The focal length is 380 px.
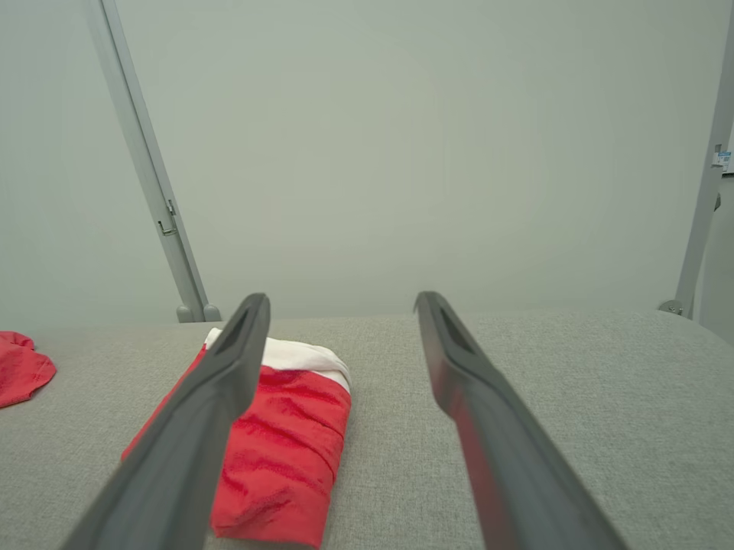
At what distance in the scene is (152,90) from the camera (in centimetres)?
65.4

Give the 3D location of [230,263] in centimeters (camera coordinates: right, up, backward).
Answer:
(-28.8, 2.5, -78.2)

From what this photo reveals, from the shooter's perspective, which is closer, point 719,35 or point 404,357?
point 404,357

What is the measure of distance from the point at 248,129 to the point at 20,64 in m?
0.49

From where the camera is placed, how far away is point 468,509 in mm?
236

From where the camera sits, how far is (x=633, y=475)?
25.1 cm

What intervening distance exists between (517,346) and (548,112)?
1.244 ft

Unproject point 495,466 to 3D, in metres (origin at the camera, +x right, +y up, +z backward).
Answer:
(0.021, -0.032, -0.065)

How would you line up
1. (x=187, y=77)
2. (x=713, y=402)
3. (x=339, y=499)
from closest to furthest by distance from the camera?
(x=339, y=499)
(x=713, y=402)
(x=187, y=77)

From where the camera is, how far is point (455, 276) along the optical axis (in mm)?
710

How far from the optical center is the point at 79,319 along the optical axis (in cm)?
90.9

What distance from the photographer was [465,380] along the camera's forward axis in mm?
79

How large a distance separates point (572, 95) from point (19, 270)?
4.081ft

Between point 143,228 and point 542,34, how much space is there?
0.80 m

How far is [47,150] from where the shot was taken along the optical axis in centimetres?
72.5

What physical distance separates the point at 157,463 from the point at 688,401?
1.250ft

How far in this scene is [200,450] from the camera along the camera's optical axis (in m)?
0.07

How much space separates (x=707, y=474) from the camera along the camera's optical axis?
0.814 ft

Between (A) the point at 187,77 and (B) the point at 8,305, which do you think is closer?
(A) the point at 187,77

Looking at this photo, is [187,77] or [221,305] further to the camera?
[221,305]

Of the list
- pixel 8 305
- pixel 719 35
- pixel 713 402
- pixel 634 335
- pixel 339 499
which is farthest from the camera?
pixel 8 305

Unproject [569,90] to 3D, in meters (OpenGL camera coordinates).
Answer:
(0.288, 0.263, -0.558)

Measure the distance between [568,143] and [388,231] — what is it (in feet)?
1.00
